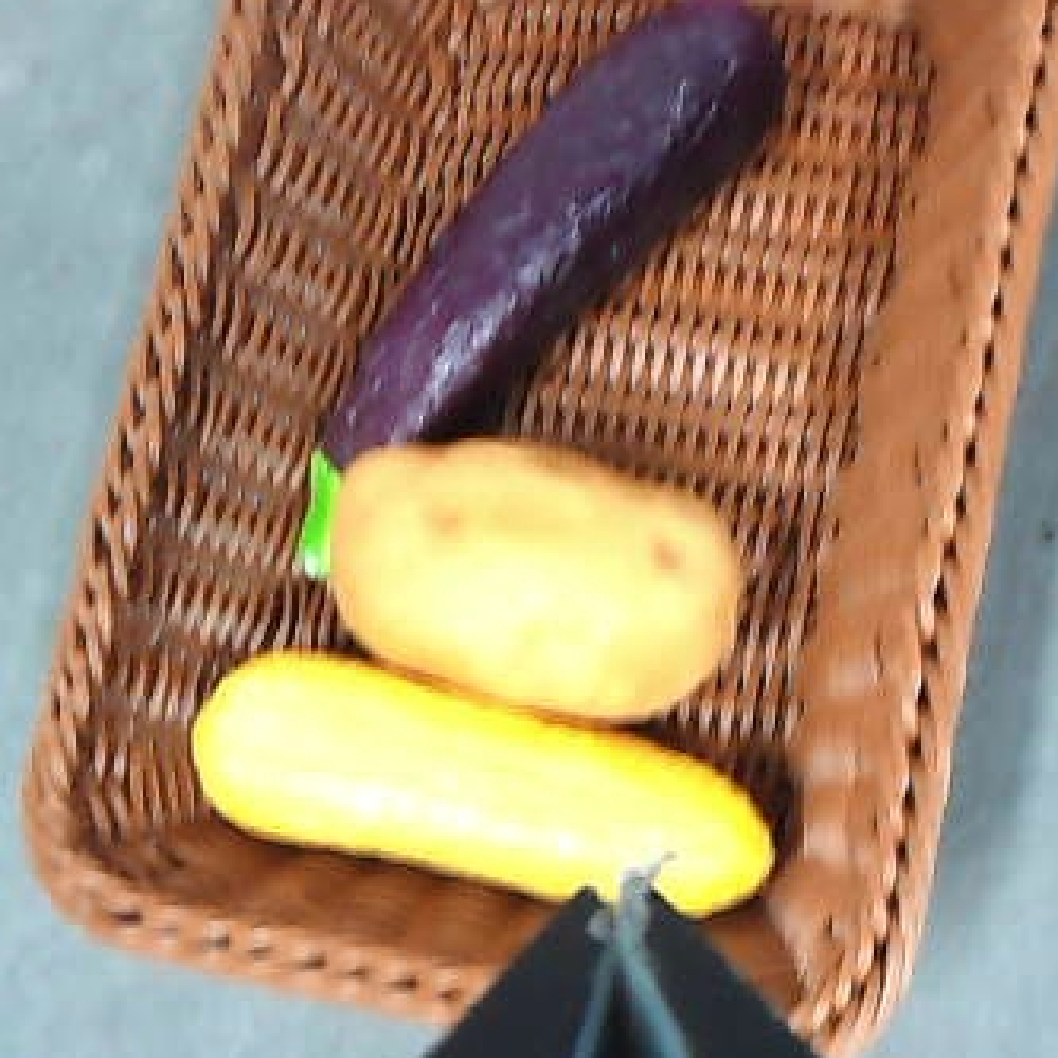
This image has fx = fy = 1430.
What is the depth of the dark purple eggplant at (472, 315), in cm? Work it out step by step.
Real size ≈ 15.2 cm
Endpoints: (312, 485), (761, 13)
Size in pixels = √((761 − 312)² + (485 − 13)²) = 651 px
Distance = focal length × real size / size in pixels = 1430 × 15.2 / 651 = 33.4 cm
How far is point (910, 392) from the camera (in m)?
0.32
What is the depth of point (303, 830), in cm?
31.4
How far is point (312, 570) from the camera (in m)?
0.35
